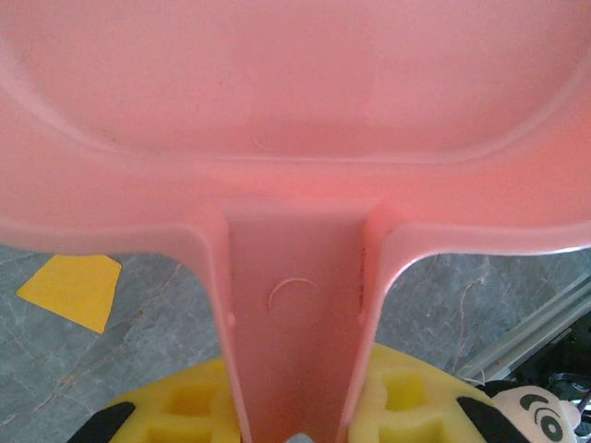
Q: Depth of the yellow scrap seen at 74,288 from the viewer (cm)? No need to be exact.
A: around 28 centimeters
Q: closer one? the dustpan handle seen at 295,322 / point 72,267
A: the dustpan handle seen at 295,322
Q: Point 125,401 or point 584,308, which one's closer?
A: point 125,401
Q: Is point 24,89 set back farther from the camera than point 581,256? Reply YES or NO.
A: NO
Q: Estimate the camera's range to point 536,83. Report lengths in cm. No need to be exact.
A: around 7 centimeters
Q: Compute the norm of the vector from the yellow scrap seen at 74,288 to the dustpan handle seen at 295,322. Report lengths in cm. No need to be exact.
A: around 28 centimeters
